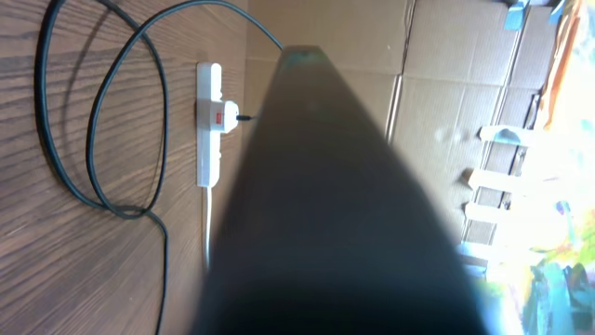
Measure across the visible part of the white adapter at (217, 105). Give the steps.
True size ≈ 19.9 cm
Edge pixels: (217, 63), (217, 180)
Apparent size = 180 - 63 = 117 px
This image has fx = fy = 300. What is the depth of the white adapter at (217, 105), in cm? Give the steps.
Depth = focal length × true size / apparent size = 300 × 19.9 / 117 = 51.0 cm
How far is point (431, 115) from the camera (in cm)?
90.2
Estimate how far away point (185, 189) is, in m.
0.466
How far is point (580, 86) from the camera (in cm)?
86.2
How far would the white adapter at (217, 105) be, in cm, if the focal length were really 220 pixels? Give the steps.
Depth = focal length × true size / apparent size = 220 × 19.9 / 117 = 37.4 cm
